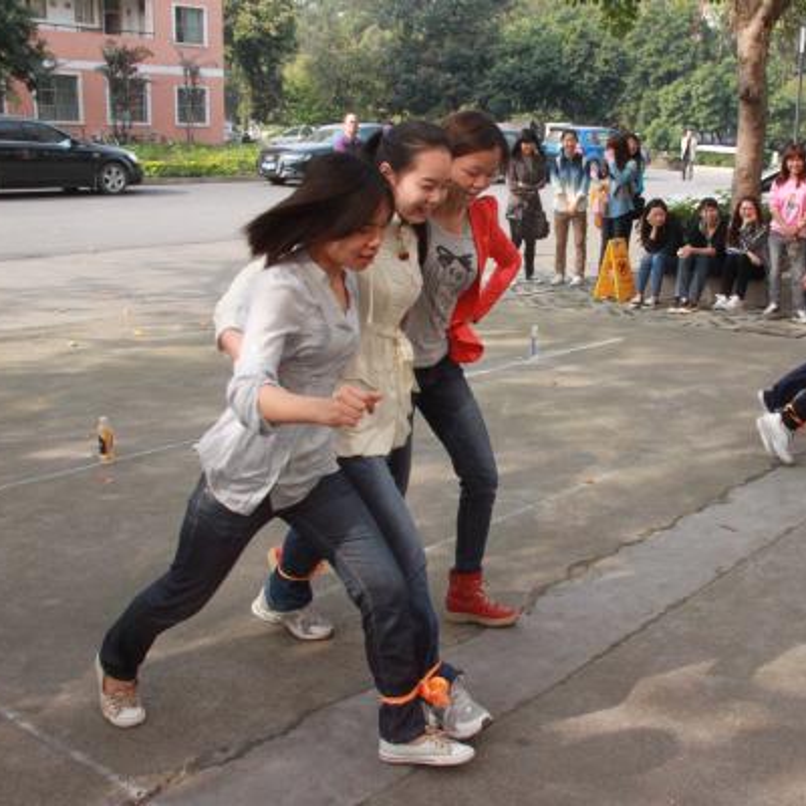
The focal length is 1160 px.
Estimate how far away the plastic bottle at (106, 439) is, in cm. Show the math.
Opposite edges: (104, 416), (106, 462)
True span ≈ 22.9 cm
Apparent span = √((106 - 104)² + (462 - 416)²) = 46 px
Distance = focal length · true span / apparent span = 1160 · 22.9 / 46 = 577.5 cm
